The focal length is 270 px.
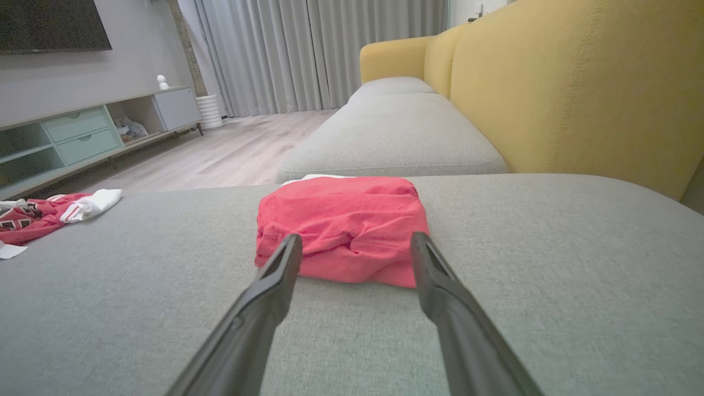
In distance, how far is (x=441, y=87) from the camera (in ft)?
5.188

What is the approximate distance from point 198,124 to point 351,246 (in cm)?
332.0

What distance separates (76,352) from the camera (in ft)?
0.672

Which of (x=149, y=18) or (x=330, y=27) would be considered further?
(x=330, y=27)

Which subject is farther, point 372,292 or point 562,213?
point 562,213

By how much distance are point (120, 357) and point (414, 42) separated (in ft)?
9.612

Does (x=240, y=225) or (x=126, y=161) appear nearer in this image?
(x=240, y=225)

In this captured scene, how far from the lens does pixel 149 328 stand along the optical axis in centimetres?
21.7

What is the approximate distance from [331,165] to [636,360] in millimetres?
571

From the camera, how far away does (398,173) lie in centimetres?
60.2

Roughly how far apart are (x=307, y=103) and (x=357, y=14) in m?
1.193

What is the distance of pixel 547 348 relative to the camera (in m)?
0.173

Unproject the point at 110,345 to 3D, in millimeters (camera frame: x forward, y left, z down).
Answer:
(207, 192, 101)

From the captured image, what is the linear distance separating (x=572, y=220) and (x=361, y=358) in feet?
0.890

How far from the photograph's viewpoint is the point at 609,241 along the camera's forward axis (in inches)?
9.99

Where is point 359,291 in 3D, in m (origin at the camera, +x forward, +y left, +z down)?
(0.225, -0.006, 0.059)

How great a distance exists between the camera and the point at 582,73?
0.450 meters

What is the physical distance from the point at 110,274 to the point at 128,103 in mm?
2876

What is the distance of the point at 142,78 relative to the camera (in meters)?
2.533

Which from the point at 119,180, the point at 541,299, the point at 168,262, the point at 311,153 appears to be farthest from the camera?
the point at 119,180

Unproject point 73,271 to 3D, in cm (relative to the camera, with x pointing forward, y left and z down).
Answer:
(29.3, 31.5, 5.9)

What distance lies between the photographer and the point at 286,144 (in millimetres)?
2200

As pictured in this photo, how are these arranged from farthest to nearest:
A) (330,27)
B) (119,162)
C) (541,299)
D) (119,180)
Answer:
(330,27), (119,162), (119,180), (541,299)
